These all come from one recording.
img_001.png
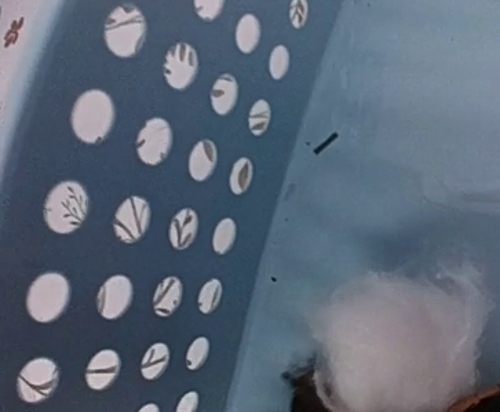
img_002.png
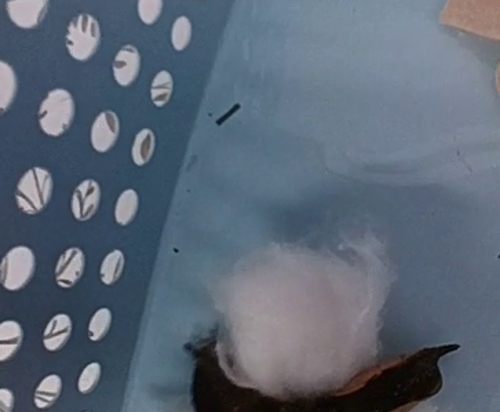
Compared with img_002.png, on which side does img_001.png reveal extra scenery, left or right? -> Left.
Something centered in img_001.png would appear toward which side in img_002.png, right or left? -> Left.
